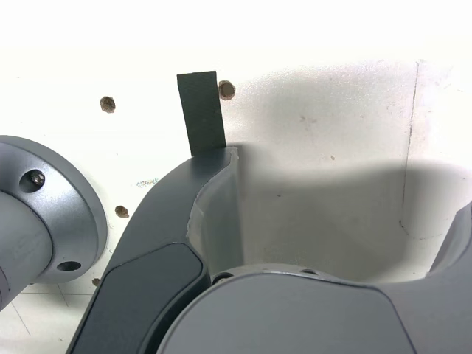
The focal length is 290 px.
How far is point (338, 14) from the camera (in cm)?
12.3
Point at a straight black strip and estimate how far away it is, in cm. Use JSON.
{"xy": [200, 110], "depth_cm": 14.8}
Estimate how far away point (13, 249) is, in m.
0.145
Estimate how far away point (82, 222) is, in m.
0.172
